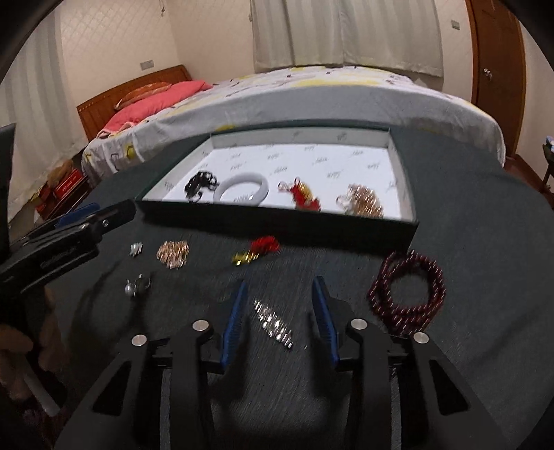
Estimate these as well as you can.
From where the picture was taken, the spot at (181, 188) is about 298 mm away.
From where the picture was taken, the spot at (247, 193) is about 253 mm away.
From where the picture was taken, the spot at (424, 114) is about 375 mm away.
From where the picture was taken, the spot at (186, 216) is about 220 mm away.
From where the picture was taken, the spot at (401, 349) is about 63 mm away.
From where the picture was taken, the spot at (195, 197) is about 268 mm away.
